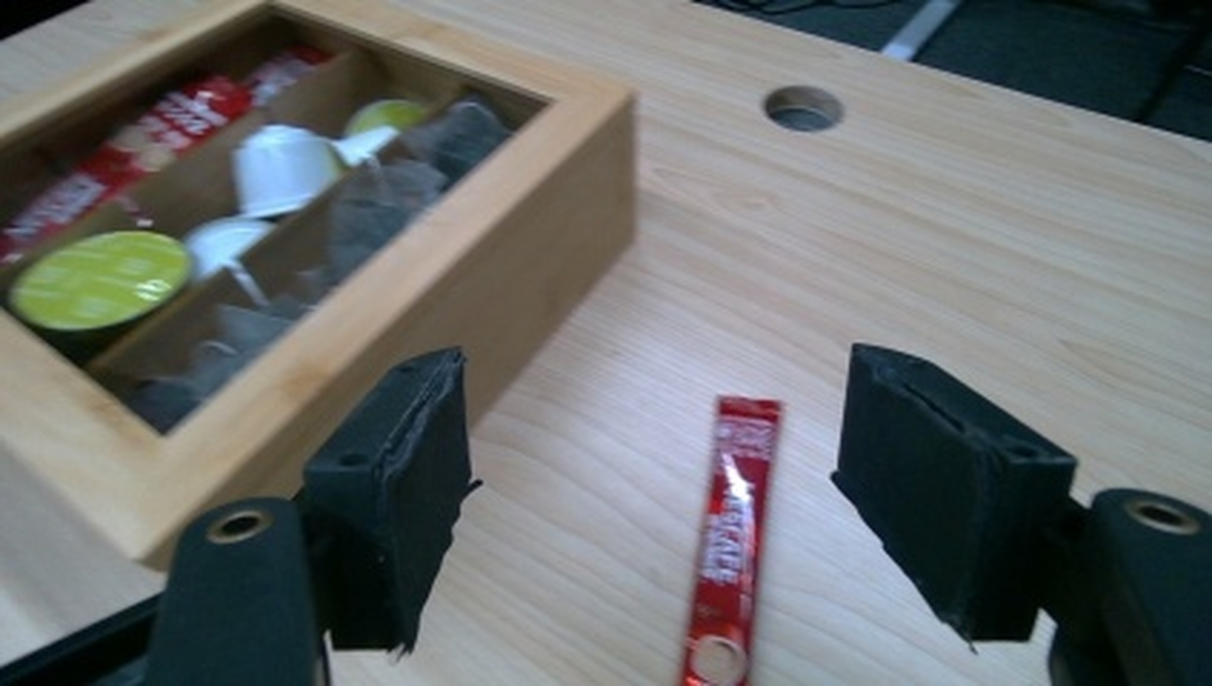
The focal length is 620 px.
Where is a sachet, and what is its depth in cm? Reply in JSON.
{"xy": [730, 533], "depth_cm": 22.2}
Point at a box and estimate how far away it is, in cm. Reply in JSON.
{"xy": [430, 292], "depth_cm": 20.0}
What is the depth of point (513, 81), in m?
0.27
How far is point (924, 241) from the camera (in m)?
0.32
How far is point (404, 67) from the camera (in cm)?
30.7
